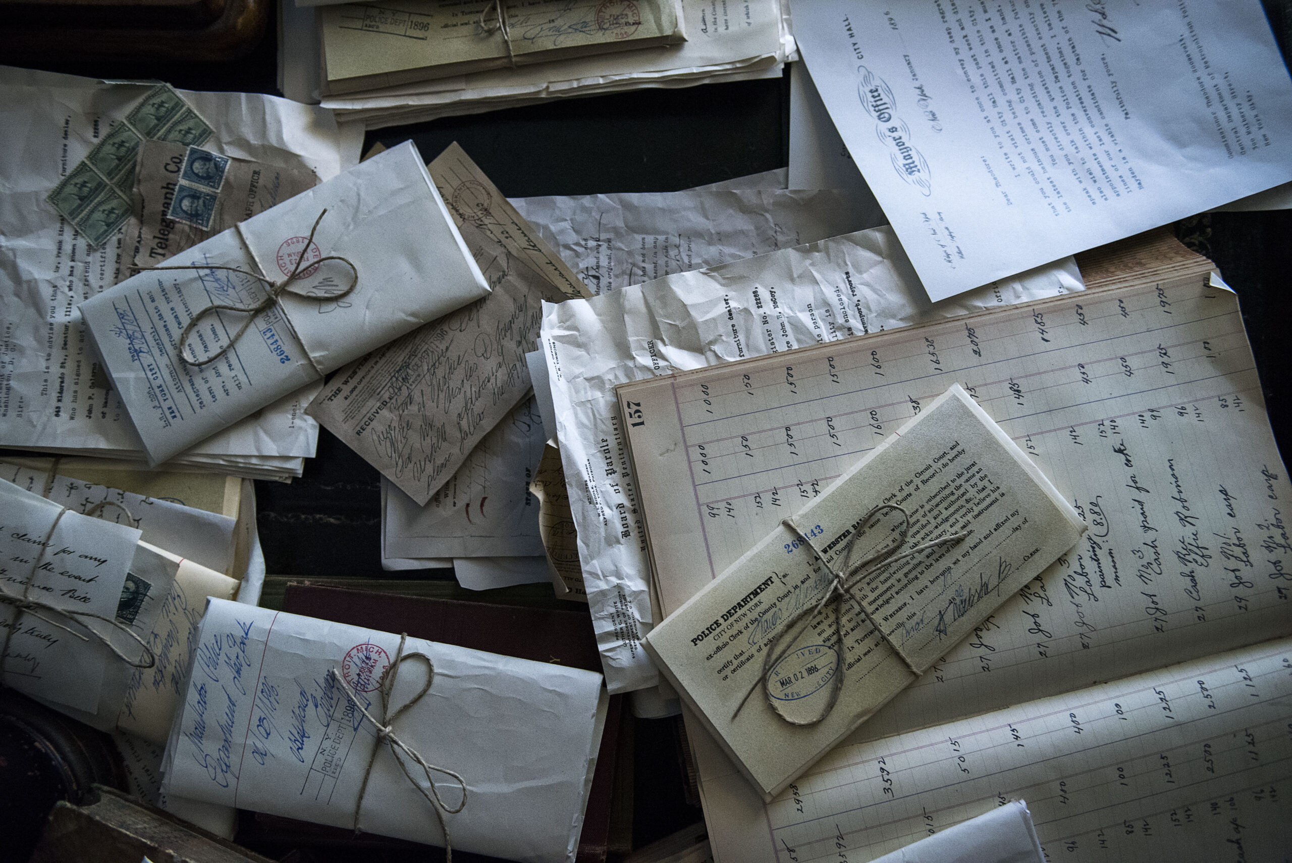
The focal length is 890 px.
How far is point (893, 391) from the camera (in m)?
0.465
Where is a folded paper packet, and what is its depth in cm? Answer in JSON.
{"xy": [862, 591], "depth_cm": 44.4}
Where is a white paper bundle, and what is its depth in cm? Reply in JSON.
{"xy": [307, 313], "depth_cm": 49.9}
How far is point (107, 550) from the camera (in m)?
0.474
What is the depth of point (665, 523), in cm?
45.4
